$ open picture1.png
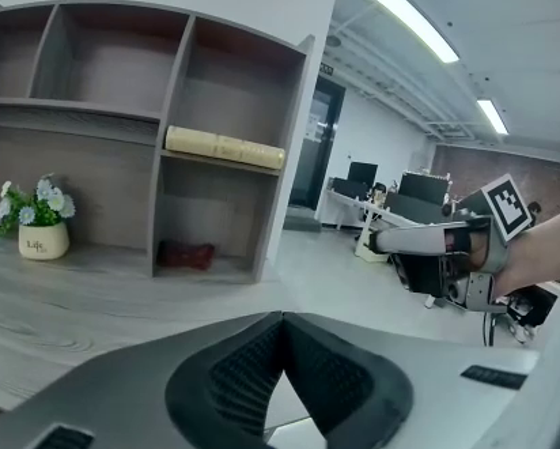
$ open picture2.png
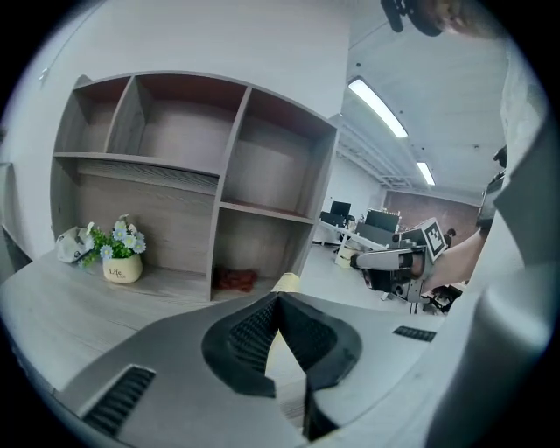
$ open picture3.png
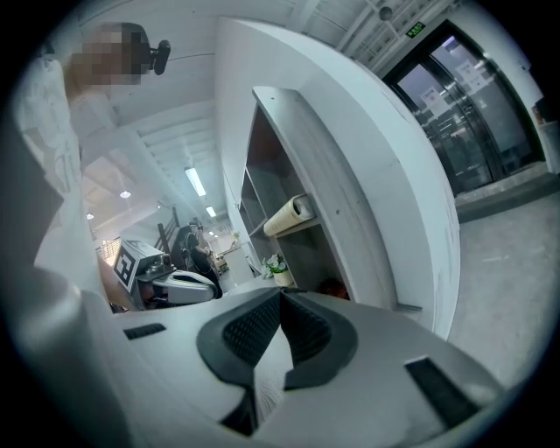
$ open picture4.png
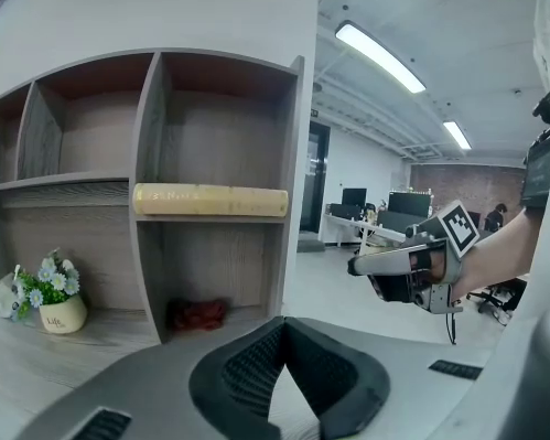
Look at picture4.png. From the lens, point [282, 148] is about 34 cm away.
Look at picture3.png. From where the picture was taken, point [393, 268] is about 23 cm away.
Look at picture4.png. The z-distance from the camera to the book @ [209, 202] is 23 cm.
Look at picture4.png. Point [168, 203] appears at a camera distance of 21 cm.
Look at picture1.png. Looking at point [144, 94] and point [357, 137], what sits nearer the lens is point [144, 94].
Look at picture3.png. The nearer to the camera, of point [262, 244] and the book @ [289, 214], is the book @ [289, 214].
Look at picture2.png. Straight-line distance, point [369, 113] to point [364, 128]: 49 cm.
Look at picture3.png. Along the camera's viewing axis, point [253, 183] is 46 cm out.
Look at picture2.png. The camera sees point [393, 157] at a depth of 266 cm.
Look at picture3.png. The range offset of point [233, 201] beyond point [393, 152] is 199 cm.
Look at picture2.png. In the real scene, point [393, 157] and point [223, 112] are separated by 419 cm, point to point.
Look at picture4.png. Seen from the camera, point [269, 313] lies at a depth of 38 cm.
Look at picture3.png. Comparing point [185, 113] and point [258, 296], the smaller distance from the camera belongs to point [258, 296].
